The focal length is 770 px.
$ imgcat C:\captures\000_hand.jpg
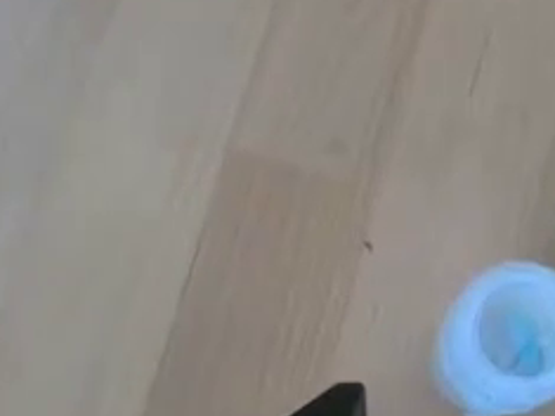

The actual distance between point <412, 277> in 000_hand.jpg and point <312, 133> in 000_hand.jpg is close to 54 mm.
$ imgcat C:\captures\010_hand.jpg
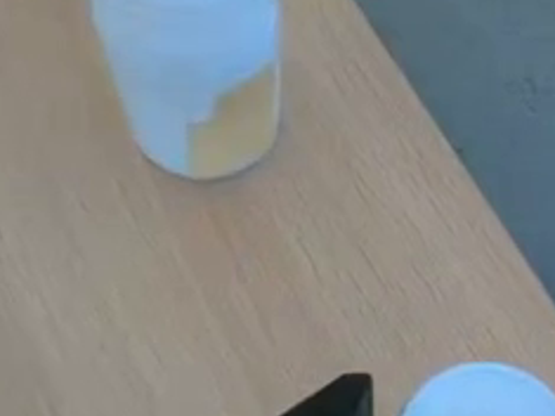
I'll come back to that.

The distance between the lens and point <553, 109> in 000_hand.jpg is 231 mm.
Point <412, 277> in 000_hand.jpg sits 222 mm from the camera.
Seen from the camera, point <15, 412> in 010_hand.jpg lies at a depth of 158 mm.
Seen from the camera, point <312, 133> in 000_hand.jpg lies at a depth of 241 mm.
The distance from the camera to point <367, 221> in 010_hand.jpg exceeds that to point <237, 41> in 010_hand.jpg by 34 mm.
